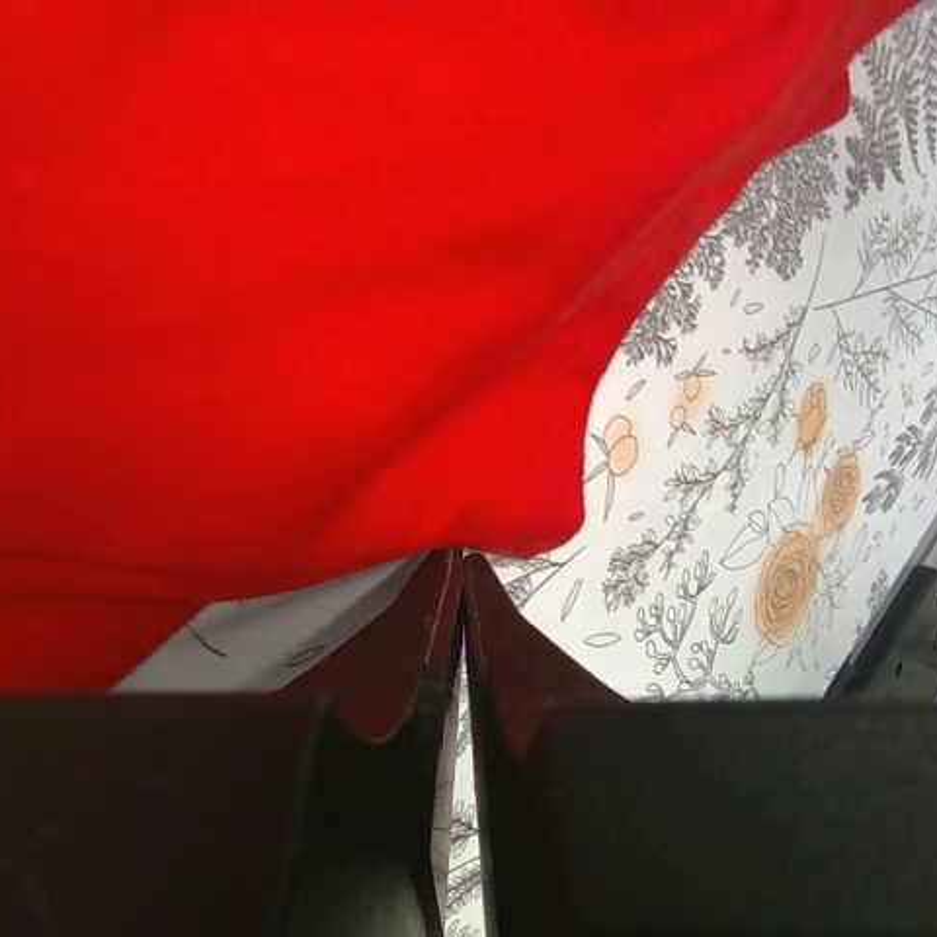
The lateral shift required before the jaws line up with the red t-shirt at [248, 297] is 2.5 centimeters to the left.
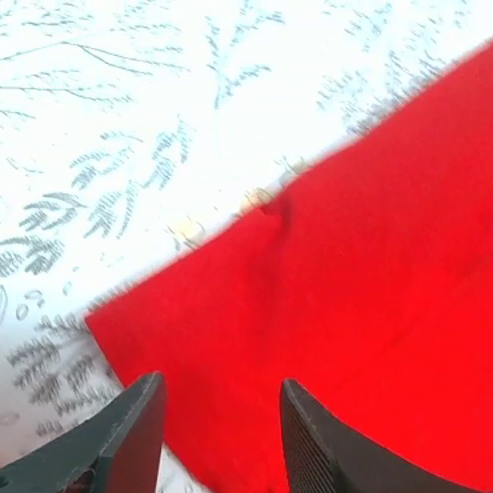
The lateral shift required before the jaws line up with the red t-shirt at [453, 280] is 12.4 centimeters to the right.
